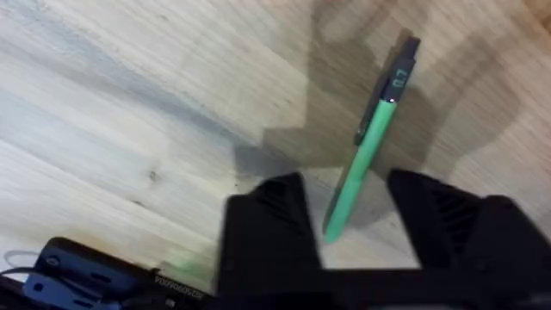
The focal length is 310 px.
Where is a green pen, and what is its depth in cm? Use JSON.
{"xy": [385, 97], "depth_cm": 17.0}
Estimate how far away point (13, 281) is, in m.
0.247
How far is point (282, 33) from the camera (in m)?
0.159
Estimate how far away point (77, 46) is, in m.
0.160
